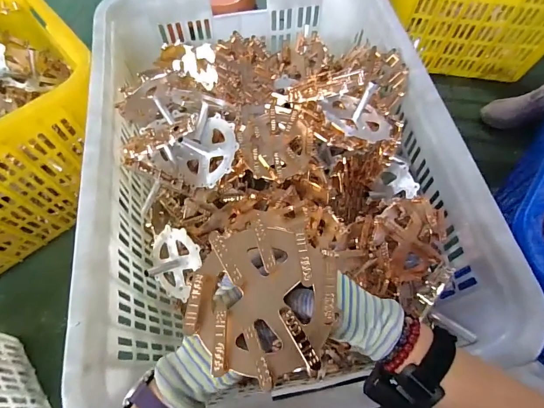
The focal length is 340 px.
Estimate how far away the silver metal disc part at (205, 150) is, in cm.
60.1
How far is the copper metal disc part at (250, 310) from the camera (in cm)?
30.6
